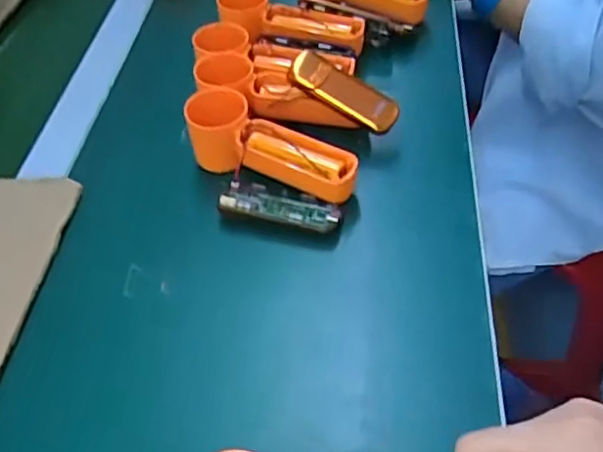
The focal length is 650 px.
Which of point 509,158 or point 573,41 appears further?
point 509,158

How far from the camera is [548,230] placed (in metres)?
0.711

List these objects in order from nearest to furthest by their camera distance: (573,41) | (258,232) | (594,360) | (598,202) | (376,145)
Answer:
(258,232) < (376,145) < (573,41) < (598,202) < (594,360)

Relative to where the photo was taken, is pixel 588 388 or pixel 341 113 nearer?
pixel 341 113

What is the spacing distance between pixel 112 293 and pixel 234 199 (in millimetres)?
99

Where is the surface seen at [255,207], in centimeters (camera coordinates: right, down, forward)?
(-3.1, -1.2, 42.5)

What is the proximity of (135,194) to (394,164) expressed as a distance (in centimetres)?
19.1

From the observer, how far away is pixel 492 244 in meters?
0.724

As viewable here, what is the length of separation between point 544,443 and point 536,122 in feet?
1.662

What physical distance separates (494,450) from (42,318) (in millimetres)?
276

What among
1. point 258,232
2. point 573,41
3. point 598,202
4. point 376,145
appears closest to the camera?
point 258,232

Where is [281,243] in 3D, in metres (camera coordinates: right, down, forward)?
(-0.013, 0.011, 0.423)

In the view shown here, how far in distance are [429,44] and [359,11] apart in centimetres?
6.5

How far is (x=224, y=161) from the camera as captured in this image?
45.6 cm

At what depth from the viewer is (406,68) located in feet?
1.771

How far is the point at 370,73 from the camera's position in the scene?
541mm

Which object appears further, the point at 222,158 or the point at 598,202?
the point at 598,202

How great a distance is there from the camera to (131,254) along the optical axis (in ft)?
1.384

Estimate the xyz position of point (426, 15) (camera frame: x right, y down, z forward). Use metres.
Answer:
(0.106, -0.180, 0.558)

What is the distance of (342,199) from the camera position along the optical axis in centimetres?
42.5

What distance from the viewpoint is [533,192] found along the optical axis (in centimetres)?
70.5

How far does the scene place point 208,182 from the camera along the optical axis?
0.466 meters

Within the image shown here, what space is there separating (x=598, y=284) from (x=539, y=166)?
0.345 metres
